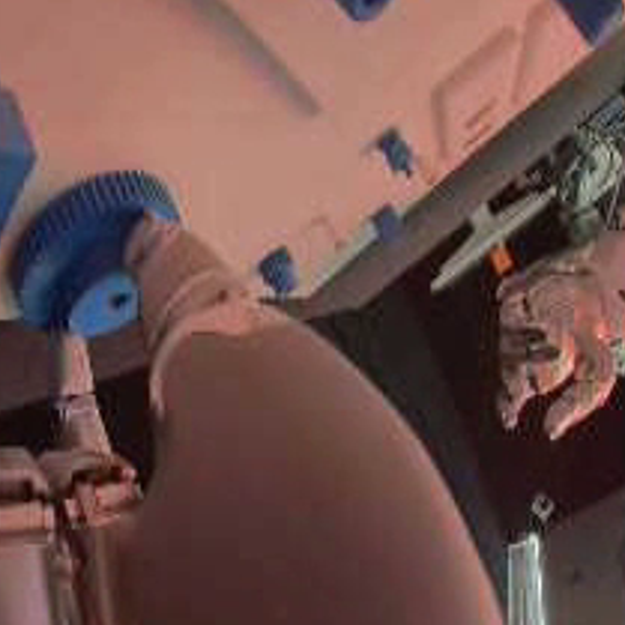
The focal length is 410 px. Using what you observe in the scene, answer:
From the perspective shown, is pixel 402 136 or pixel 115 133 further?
pixel 402 136

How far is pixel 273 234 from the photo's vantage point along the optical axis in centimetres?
22.8

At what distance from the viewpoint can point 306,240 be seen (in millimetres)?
271

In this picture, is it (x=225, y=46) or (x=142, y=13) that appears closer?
(x=142, y=13)

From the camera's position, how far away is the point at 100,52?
7.6 centimetres

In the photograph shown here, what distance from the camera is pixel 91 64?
76 millimetres

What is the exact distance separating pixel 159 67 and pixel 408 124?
6.32 inches

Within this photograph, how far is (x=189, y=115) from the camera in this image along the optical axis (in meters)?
0.11

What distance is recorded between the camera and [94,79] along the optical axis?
0.08 m

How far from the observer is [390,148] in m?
0.21

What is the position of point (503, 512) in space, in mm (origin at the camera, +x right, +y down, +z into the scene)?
(1299, 951, 2412)

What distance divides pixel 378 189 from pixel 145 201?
0.19m

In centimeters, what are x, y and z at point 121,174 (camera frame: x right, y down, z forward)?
(-5.5, -3.5, 11.0)

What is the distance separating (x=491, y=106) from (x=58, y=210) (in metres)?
0.26

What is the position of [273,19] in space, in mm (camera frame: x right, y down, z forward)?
(-6, -56, 89)

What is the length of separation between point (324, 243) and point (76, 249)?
0.21 metres

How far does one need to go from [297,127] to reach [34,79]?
10.3 centimetres

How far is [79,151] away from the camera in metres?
0.09

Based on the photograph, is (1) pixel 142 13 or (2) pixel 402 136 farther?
(2) pixel 402 136

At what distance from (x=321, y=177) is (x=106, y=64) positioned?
0.14 m

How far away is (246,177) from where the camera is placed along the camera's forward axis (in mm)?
162

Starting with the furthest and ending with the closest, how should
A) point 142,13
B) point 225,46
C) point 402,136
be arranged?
point 402,136
point 225,46
point 142,13

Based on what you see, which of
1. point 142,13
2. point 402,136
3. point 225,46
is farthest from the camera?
point 402,136
